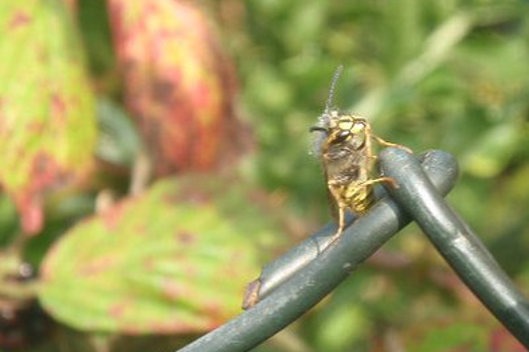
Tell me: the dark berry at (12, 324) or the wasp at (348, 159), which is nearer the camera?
The closer one is the wasp.
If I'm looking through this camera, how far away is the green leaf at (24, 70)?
Depth: 32.5 cm.
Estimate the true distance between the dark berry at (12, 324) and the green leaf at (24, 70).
They're about 4.0 cm apart.
